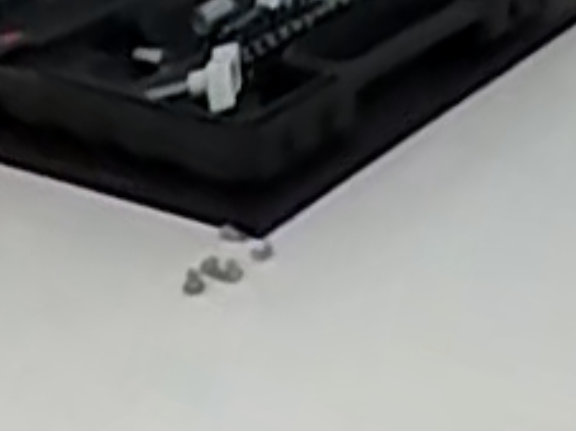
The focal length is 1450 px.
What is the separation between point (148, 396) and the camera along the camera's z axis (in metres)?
0.49

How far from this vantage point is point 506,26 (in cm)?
63.0

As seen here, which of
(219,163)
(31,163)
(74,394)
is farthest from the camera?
(31,163)

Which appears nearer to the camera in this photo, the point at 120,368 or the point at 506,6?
the point at 120,368

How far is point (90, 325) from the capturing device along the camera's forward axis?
49.2 centimetres

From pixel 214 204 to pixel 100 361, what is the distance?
3.23 inches

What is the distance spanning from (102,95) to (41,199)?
0.05 meters

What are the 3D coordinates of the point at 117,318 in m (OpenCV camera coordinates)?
(-0.057, 0.034, 0.494)

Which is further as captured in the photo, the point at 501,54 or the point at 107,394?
the point at 501,54

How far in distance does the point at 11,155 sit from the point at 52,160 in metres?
0.03

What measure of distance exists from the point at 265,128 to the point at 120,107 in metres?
0.07

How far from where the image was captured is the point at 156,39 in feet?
2.15

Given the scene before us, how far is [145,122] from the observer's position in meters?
0.56

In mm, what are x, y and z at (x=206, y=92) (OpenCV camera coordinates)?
(-32, -48, 565)

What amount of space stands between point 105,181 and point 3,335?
0.350 feet

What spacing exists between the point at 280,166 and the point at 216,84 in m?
0.05

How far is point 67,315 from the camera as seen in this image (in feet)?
1.62

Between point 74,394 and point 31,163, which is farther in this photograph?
point 31,163

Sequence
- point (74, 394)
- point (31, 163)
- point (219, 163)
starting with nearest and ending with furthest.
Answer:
point (74, 394)
point (219, 163)
point (31, 163)

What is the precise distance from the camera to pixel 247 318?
1.656 feet

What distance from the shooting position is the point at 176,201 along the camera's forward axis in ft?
1.81

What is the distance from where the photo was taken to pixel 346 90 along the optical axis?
550 millimetres

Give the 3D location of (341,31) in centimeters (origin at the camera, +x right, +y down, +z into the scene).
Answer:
(2.2, -7.8, 60.8)
